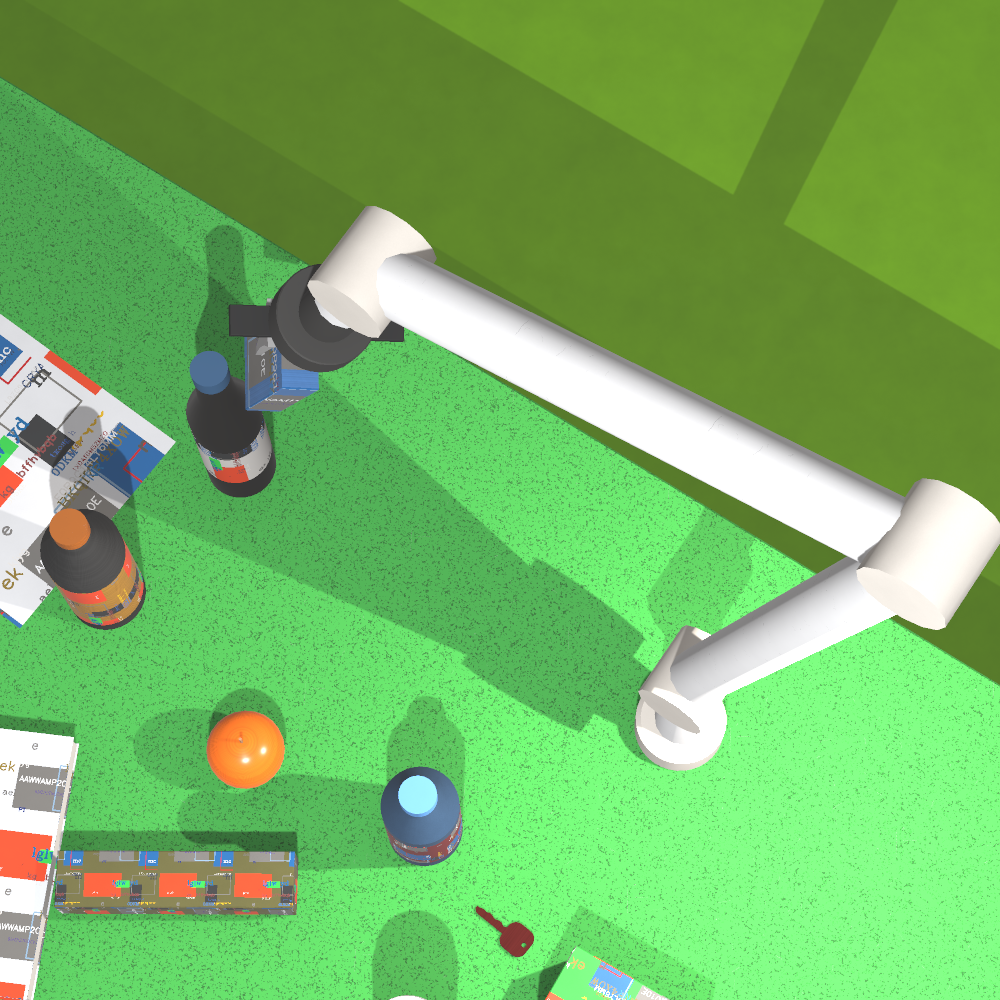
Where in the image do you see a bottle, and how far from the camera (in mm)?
[93, 568], 1967 mm

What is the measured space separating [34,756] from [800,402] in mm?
1405

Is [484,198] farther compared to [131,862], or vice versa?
[484,198]

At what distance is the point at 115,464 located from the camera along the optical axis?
84.52 inches

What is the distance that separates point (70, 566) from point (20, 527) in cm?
18.6

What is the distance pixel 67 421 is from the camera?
2160 mm

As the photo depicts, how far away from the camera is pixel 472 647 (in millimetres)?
2092

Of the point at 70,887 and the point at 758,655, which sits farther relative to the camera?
the point at 70,887

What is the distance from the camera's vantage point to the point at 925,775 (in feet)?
6.737

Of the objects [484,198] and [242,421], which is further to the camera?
[484,198]

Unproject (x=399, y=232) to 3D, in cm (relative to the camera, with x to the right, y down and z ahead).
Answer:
(-6.3, -16.8, 155.4)

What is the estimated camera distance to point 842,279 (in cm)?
322.0

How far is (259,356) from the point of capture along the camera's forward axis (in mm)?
1842

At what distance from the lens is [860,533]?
136.5cm

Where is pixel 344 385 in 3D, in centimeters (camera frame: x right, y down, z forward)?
(-13.6, -10.0, 216.7)

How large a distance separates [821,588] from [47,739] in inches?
31.69

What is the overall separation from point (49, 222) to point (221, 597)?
38.8 centimetres

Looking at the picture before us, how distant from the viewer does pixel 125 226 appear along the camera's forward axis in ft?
7.275
